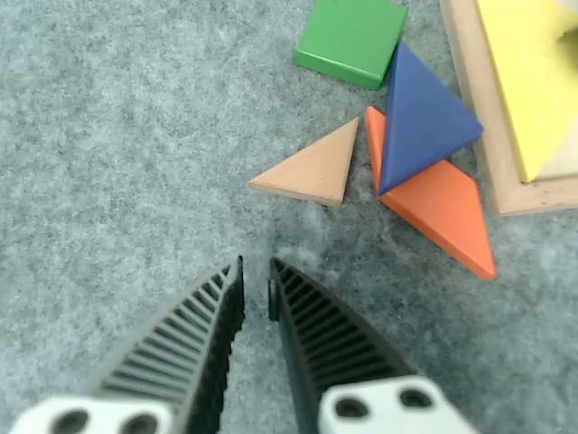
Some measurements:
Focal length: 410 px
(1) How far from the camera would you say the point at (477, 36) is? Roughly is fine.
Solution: Somewhere near 6 in.
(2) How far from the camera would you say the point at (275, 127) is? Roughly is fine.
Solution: Somewhere near 6 in.
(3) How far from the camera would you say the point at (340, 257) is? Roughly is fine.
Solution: Somewhere near 6 in.
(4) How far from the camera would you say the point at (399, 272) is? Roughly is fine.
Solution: Somewhere near 6 in.
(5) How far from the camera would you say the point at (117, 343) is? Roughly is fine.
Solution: Somewhere near 6 in.
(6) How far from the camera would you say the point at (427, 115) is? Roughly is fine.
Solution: Somewhere near 6 in.
